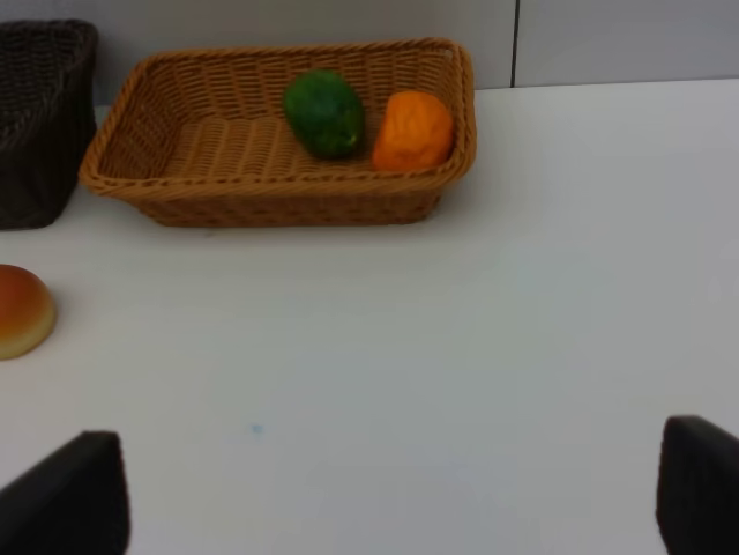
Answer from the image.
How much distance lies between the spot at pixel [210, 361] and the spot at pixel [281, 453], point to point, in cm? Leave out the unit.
9.1
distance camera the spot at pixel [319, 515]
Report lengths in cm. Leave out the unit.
40.1
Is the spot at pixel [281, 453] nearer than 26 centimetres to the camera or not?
No
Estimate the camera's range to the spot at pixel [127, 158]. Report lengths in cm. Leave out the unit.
57.0
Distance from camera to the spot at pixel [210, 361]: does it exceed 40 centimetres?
Yes
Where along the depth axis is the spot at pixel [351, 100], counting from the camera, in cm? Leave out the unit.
57.2
